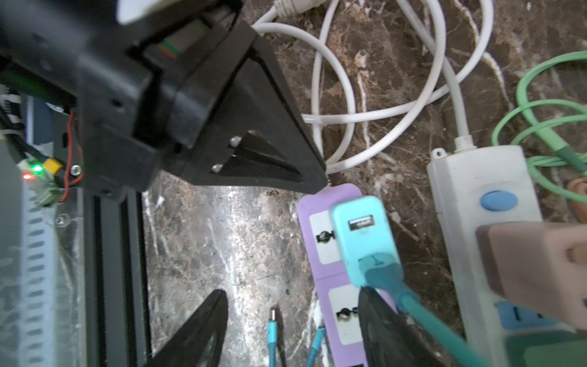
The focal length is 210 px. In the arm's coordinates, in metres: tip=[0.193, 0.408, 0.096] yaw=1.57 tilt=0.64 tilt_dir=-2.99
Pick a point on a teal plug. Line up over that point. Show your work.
Teal plug: pixel (362, 241)
Spot straight below the gripper: (301, 261)
Error right in the picture ≈ 0.035 m
Error up in the picture ≈ 0.024 m
Picture right, in the arm's axes = (cos(yaw), sin(yaw)) = (cos(1.57), sin(1.57)) = (0.001, 1.000)
Picture up, in the arm's axes = (-sin(yaw), cos(yaw)) = (-1.000, 0.001)
Move = error right * picture right + error up * picture up = 0.035 * (0.001, 1.000) + 0.024 * (-1.000, 0.001) = (-0.024, 0.035) m
New position = tip + move = (0.193, 0.408) + (-0.024, 0.035) = (0.169, 0.443) m
Distance to move = sqrt((-0.024)^2 + 0.035^2) = 0.042 m
Lined up before moving (within 0.02 m)? 0.042 >= 0.02, so no
